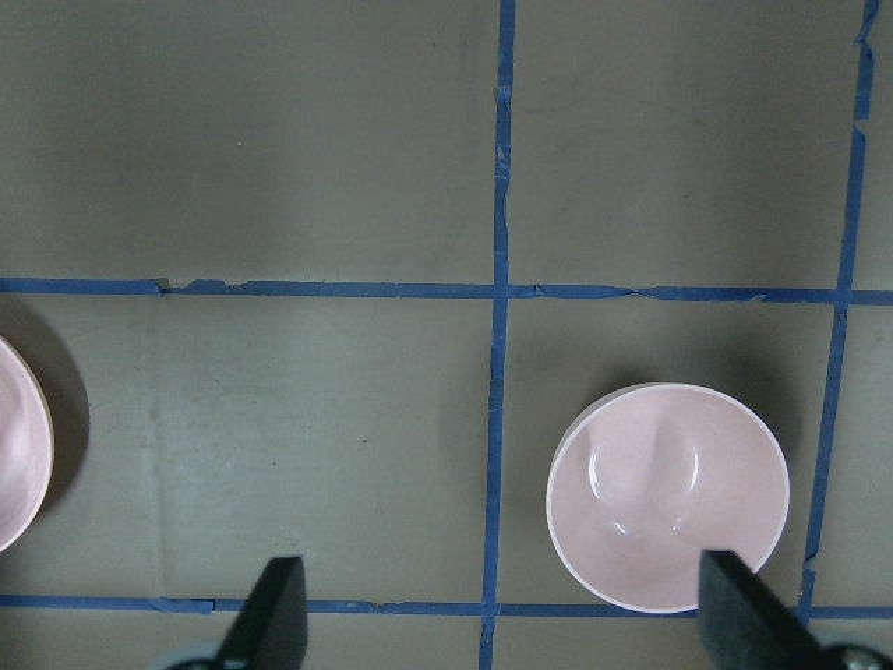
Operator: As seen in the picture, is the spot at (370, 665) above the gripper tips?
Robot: No.
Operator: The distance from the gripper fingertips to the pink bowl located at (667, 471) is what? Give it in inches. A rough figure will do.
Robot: 13in.
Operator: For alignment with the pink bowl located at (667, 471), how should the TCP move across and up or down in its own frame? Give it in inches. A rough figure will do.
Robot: 6in right / 3in down.
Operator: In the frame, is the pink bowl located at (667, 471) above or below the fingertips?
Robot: Above.
